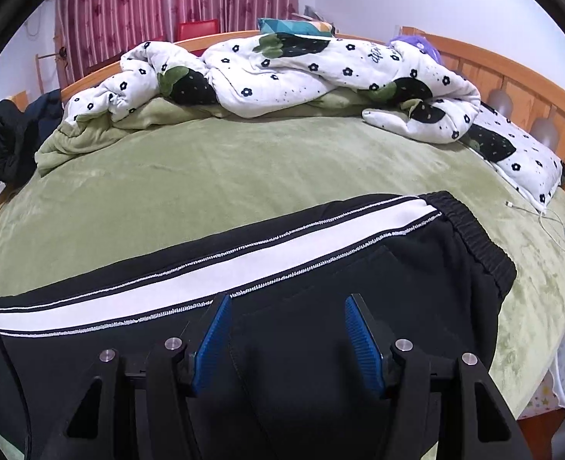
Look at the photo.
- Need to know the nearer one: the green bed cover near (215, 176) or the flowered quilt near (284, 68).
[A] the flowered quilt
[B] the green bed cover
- [B] the green bed cover
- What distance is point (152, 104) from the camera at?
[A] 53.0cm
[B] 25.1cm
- [A] 53.0cm
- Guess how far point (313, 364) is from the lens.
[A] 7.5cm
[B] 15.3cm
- [B] 15.3cm
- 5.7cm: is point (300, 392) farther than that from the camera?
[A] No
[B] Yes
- [B] Yes
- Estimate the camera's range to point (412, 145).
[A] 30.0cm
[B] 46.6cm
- [B] 46.6cm
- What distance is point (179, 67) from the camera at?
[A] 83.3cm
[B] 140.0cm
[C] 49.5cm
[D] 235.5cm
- [C] 49.5cm
